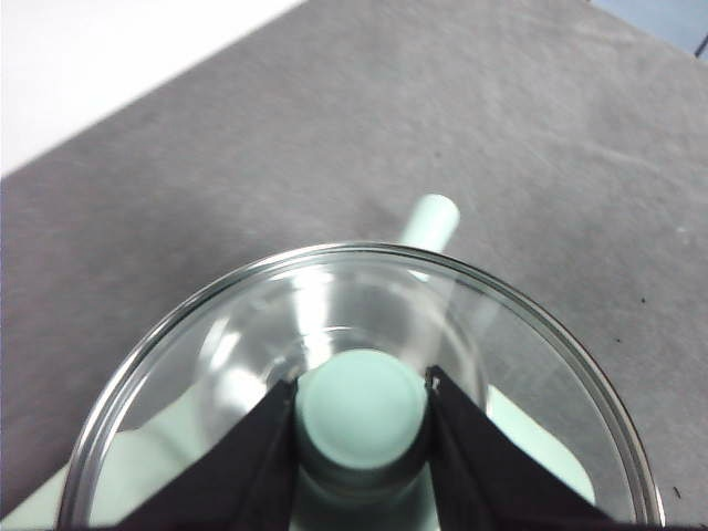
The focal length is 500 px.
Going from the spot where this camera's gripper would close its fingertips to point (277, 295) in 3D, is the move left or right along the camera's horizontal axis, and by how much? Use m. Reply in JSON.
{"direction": "left", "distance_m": 0.031}

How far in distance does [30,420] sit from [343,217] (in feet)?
1.005

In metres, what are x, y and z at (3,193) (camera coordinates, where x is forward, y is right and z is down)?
(0.484, -0.344, -0.070)

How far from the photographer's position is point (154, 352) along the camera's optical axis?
15.7 cm

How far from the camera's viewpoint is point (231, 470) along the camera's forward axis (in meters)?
0.079

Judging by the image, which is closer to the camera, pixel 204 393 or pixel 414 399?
pixel 414 399

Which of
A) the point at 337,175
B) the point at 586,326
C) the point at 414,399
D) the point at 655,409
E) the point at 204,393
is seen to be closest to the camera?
the point at 414,399

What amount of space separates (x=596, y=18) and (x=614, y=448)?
0.700m

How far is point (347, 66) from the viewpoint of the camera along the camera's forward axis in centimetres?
60.3

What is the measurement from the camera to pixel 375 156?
53.6 centimetres

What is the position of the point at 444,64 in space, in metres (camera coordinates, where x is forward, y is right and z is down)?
(0.614, 0.100, -0.245)

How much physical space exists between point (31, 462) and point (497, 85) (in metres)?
0.587

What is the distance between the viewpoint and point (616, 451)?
0.144m

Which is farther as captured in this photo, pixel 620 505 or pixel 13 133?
pixel 13 133

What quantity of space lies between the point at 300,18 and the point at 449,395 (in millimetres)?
645

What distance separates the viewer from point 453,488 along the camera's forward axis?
0.094 m

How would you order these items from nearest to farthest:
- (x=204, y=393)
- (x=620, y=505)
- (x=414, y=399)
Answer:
(x=414, y=399) → (x=620, y=505) → (x=204, y=393)

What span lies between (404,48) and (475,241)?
0.289m

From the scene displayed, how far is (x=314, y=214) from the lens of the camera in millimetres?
493

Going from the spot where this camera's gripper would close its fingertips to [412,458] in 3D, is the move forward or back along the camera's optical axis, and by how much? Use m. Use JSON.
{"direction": "back", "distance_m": 0.021}

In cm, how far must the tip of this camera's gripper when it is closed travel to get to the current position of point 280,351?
5.7

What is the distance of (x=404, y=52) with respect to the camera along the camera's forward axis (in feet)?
2.041

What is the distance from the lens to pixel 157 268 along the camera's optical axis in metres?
0.452

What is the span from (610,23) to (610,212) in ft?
1.057

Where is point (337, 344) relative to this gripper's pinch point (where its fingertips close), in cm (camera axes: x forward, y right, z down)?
(5.2, -0.9, -0.2)

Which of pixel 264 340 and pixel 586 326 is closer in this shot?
pixel 264 340

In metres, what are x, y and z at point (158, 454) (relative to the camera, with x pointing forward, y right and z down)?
(0.152, -0.061, 0.057)
